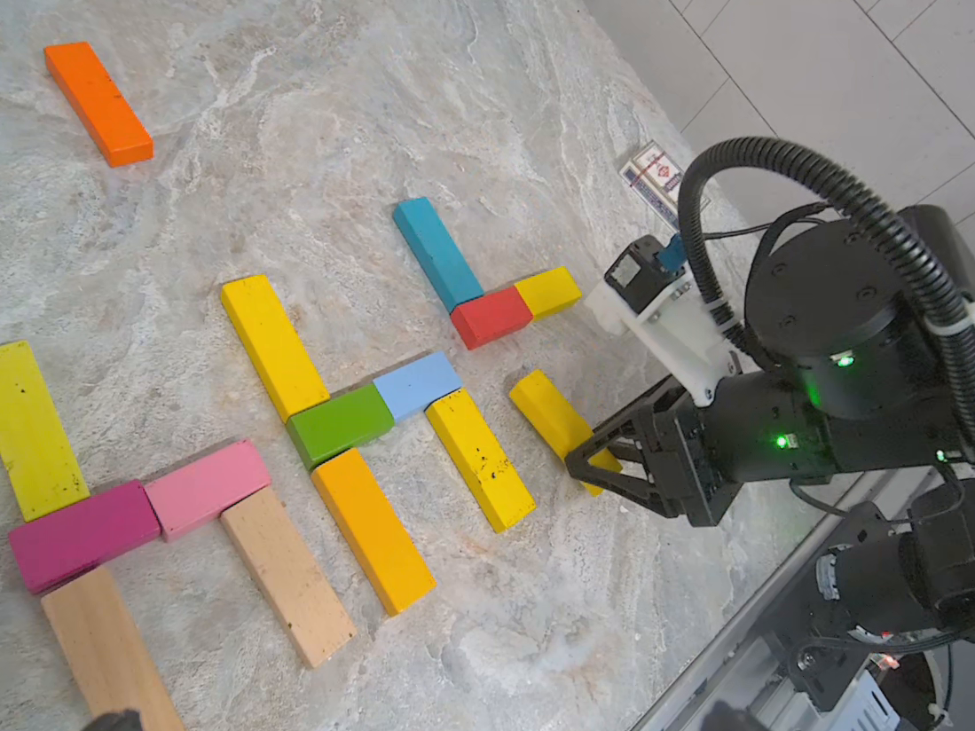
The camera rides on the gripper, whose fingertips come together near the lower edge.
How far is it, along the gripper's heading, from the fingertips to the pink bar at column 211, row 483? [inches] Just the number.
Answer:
7.9
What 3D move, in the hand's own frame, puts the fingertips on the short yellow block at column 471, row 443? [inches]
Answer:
right by 1.2, down by 4.5, forward by 10.6
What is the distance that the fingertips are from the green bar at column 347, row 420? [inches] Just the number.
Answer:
10.7
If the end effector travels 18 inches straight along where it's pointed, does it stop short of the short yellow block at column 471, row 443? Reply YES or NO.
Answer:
NO.
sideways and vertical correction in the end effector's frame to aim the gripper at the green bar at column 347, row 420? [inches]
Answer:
left by 1.9, down by 3.5
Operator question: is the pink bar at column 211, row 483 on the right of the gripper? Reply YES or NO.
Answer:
NO.
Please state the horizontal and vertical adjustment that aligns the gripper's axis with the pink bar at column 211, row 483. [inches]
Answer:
left by 4.5, down by 3.7
